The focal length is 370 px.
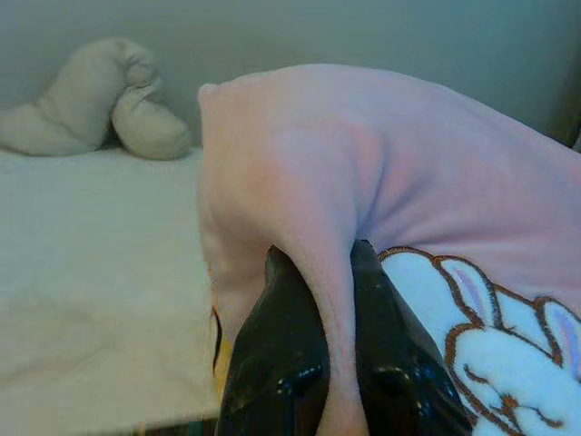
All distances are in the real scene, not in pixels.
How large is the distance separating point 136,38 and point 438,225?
1.108 metres

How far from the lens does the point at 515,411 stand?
88mm

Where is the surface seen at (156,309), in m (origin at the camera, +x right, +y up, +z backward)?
(-0.168, -0.112, -0.455)

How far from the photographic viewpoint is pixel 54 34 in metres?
0.951

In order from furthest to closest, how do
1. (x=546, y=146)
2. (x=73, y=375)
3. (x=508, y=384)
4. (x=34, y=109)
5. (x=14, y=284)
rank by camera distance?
(x=34, y=109) → (x=14, y=284) → (x=73, y=375) → (x=546, y=146) → (x=508, y=384)

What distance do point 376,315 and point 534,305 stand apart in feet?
0.261

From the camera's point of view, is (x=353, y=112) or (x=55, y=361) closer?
(x=353, y=112)

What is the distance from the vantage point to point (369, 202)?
4.23 inches

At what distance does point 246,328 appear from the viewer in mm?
64

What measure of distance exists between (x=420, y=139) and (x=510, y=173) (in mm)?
42

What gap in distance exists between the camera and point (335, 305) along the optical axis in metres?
0.064

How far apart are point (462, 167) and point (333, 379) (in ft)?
0.336

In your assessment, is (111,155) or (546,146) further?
(111,155)

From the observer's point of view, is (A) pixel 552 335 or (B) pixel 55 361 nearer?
(A) pixel 552 335

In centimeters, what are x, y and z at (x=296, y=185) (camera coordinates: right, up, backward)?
(0.1, 0.7, -8.3)

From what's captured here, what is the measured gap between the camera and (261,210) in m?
0.083

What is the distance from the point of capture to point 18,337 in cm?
38.3

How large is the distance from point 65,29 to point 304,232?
1162 mm

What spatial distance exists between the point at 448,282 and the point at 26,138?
1029 mm

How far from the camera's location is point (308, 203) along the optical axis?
7.9 centimetres

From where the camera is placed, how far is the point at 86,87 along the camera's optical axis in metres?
0.902

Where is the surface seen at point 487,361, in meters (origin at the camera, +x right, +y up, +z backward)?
(0.050, -0.037, -0.095)

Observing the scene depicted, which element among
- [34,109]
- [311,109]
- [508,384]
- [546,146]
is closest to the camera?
[508,384]
